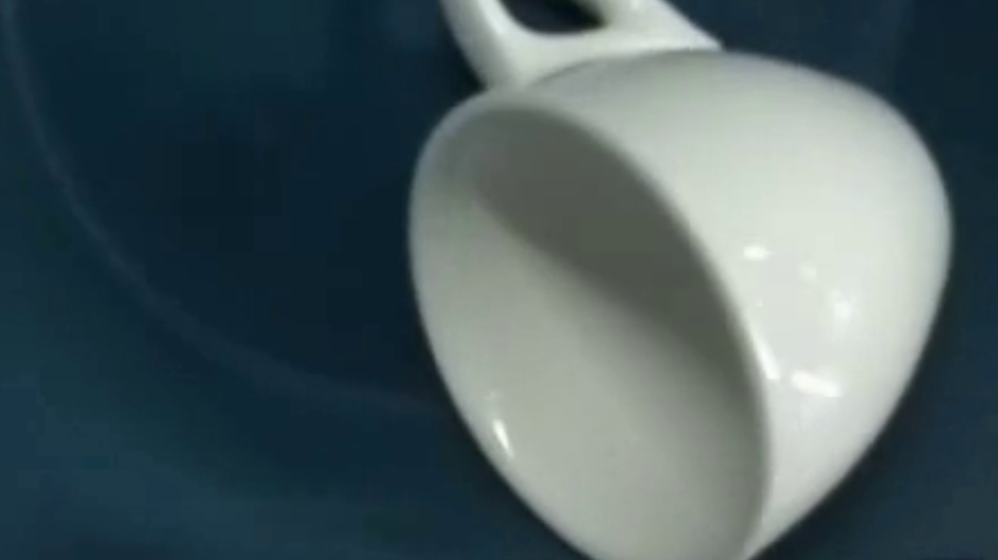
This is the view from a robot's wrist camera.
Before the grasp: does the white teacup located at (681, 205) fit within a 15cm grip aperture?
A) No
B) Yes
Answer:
B) Yes
